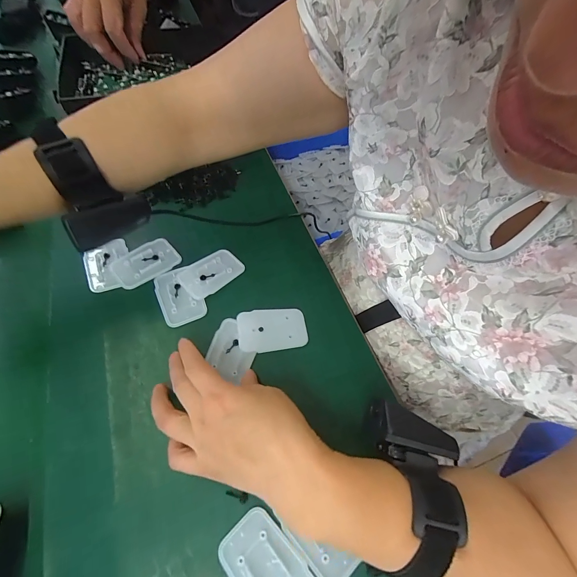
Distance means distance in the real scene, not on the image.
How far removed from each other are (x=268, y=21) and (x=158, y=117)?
0.369 feet

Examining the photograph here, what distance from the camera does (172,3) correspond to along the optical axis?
2.269 ft

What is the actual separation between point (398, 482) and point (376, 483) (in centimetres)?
1.5

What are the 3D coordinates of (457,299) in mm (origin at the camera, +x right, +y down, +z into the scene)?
(120, 8, 212)

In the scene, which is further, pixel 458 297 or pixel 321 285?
pixel 321 285

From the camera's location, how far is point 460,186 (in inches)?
7.15

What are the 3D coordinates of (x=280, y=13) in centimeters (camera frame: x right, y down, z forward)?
(-0.6, -20.3, 22.1)

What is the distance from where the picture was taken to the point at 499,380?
0.659 ft

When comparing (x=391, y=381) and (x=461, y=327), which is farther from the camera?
(x=391, y=381)

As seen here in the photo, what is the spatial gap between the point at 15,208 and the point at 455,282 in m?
0.339

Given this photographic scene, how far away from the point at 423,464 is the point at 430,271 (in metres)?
0.141

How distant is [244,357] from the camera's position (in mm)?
290

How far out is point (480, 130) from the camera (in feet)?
0.546

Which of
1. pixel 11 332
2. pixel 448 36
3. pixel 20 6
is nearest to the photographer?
pixel 448 36

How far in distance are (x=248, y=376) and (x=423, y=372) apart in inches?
7.55

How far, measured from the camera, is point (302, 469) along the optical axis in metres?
0.179

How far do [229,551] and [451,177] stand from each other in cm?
29.8

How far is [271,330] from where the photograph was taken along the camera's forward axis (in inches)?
11.92

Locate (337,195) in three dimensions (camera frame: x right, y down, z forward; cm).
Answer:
(12.6, -24.0, 77.3)

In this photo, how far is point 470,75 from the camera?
0.543 feet

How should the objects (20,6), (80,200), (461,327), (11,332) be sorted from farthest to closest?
(20,6) → (11,332) → (80,200) → (461,327)

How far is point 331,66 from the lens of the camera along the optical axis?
0.216m
